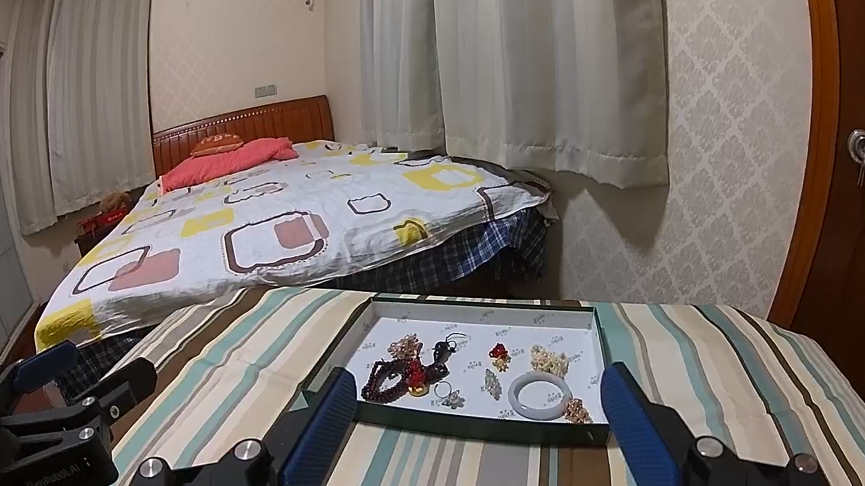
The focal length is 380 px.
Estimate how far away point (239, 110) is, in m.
2.10
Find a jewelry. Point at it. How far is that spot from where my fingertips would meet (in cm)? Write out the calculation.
Where the fingertips would meet: at (478, 378), depth ≈ 12.9 cm
Jewelry: at (551, 362), depth ≈ 42.8 cm
Forward = object depth - fingertip depth = 42.8 - 12.9 = 29.9 cm
Right of the fingertips ≈ 8.8 cm
Down from the fingertips ≈ 6.7 cm
Straight-line distance = sqrt(forward^2 + right^2 + down^2) = sqrt(29.9^2 + 8.8^2 + 6.7^2) = 31.9 cm
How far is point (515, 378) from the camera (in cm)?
41.7
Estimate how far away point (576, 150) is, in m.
0.96
